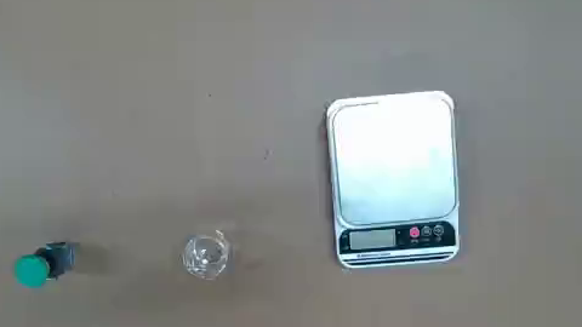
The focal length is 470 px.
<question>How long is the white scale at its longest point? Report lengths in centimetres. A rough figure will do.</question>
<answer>Maybe 20cm.</answer>
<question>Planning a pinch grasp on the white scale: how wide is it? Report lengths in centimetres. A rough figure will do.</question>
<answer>Just about 14cm.</answer>
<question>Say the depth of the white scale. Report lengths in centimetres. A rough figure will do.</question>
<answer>I'd estimate 54cm.</answer>
